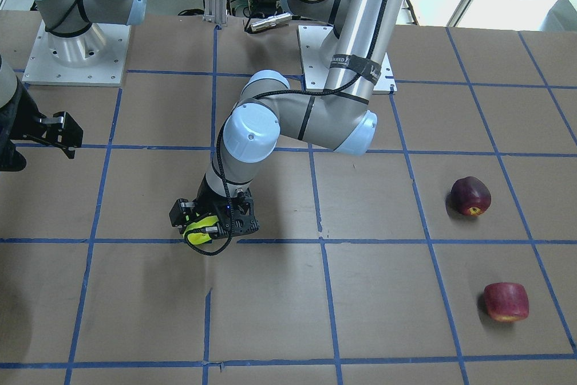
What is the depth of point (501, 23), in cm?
247.8
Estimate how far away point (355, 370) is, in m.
0.74
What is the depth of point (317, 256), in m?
0.84
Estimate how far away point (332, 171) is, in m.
0.95
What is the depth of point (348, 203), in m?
0.91
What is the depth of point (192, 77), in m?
1.08
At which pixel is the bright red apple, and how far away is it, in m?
(505, 302), 0.754 m
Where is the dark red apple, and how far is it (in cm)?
(467, 196), 86.5 cm
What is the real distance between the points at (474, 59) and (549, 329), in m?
0.75
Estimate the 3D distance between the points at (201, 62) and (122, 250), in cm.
56.3
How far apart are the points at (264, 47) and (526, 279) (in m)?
0.85
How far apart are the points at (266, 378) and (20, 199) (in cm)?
63.8
